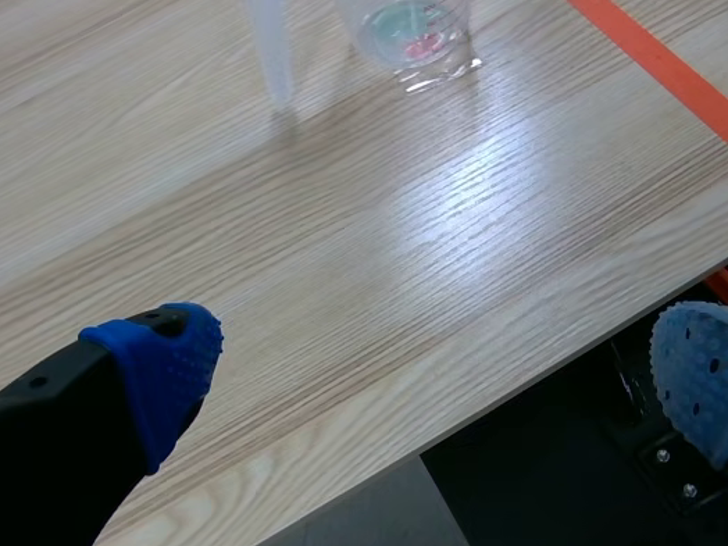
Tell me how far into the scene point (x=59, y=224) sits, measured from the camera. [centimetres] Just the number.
34.3
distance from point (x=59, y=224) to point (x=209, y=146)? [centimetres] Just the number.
10.3
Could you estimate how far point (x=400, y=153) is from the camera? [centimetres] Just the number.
31.3
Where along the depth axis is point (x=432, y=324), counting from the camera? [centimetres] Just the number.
26.5
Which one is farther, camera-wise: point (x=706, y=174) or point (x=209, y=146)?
point (x=209, y=146)
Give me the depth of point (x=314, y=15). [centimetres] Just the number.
37.6
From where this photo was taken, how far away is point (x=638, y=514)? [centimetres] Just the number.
39.9
